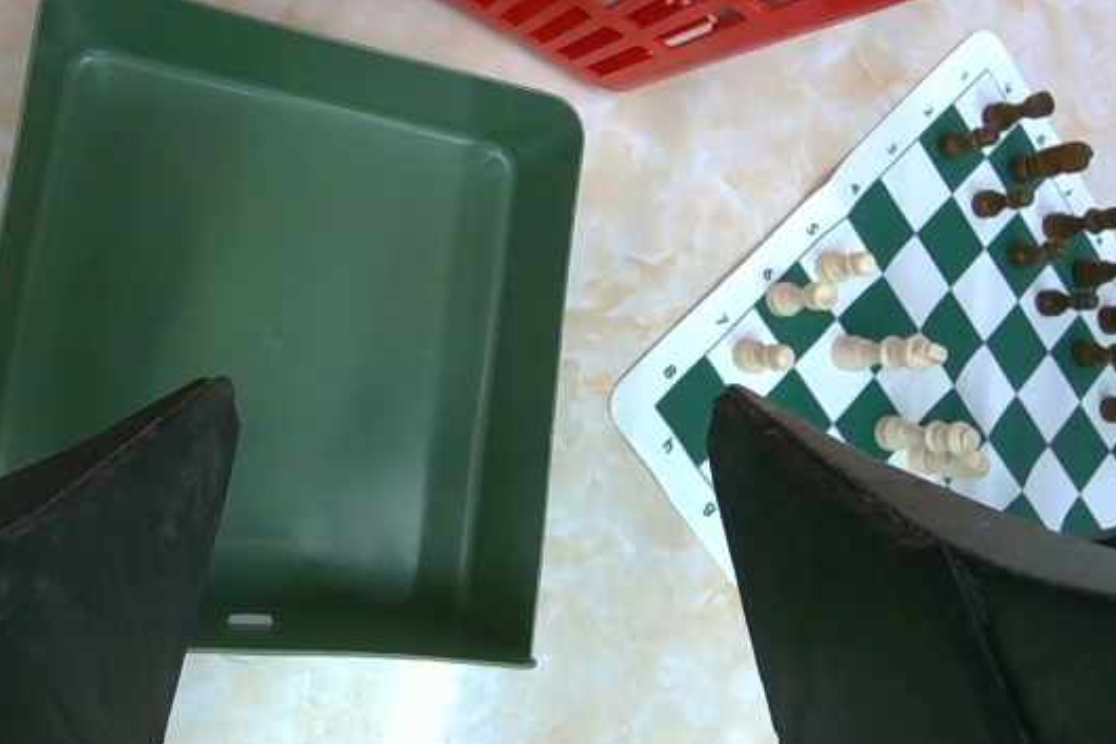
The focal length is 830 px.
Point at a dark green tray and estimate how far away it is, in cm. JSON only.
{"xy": [283, 260], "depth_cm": 31.7}
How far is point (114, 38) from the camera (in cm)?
29.0
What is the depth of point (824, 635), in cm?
10.0
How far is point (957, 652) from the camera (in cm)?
7.3
